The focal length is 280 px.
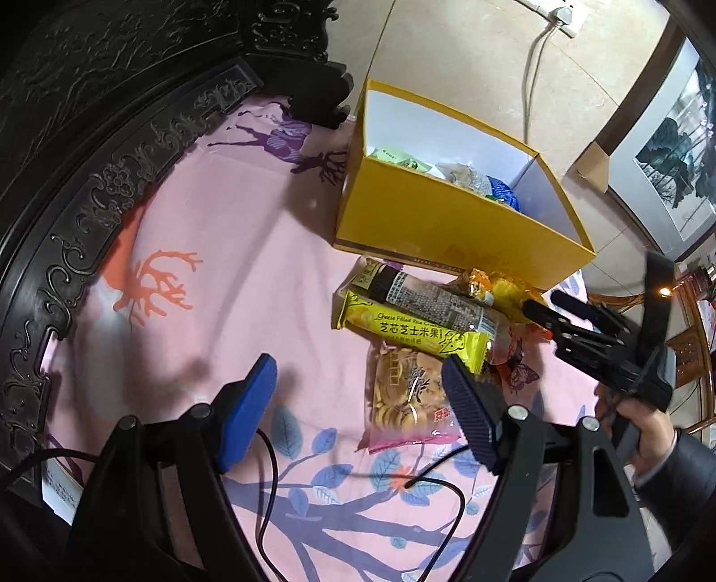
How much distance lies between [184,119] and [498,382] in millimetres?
449

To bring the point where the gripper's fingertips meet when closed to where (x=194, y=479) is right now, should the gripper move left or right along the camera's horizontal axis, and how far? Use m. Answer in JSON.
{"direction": "left", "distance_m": 0.038}

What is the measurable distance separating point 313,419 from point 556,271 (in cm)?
34.2

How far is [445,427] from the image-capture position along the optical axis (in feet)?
0.67

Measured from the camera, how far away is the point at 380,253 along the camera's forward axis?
295 mm

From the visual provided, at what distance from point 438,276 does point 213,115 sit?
0.35m

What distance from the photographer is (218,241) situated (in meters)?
0.26

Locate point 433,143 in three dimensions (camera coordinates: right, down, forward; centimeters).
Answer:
(12.4, -22.9, 39.3)

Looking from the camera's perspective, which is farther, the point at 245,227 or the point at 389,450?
the point at 245,227

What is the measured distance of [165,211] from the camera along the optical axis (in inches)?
9.51

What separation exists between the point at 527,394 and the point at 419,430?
0.17m

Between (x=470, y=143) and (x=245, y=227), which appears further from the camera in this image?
(x=470, y=143)

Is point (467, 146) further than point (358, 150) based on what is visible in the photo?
Yes

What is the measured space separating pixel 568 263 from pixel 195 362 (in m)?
0.43

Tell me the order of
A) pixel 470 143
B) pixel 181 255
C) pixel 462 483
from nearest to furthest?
pixel 462 483 → pixel 181 255 → pixel 470 143

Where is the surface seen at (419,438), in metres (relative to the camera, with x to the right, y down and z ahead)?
(0.051, 0.125, 0.196)

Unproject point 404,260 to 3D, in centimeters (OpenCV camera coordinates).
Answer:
(5.2, -2.7, 30.2)

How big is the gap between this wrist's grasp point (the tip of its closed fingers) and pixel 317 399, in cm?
10.8

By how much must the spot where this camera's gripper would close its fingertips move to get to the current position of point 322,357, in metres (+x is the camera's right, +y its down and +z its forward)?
(-0.030, 0.028, 0.103)

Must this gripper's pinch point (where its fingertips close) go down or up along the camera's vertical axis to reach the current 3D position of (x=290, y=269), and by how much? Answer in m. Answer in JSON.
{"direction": "up", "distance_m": 0.050}

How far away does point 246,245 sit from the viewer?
10.45 inches

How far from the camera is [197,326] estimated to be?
0.21 meters

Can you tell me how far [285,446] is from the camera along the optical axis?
18.7 cm

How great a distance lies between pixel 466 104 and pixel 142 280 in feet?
1.83

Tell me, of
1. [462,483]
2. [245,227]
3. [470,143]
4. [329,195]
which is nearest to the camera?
[462,483]

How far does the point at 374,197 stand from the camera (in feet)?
0.74

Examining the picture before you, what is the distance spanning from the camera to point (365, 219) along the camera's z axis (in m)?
0.25
